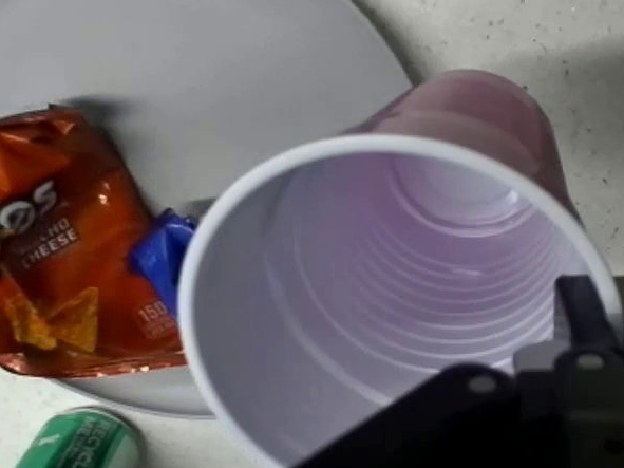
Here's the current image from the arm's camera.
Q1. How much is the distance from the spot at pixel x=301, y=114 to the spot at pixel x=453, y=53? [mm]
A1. ~73 millimeters

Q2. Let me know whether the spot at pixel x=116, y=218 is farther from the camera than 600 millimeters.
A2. No

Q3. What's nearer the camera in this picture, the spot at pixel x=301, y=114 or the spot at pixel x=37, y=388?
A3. The spot at pixel x=301, y=114 is closer to the camera.

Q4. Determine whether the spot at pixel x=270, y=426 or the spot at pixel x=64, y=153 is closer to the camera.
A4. The spot at pixel x=270, y=426 is closest.

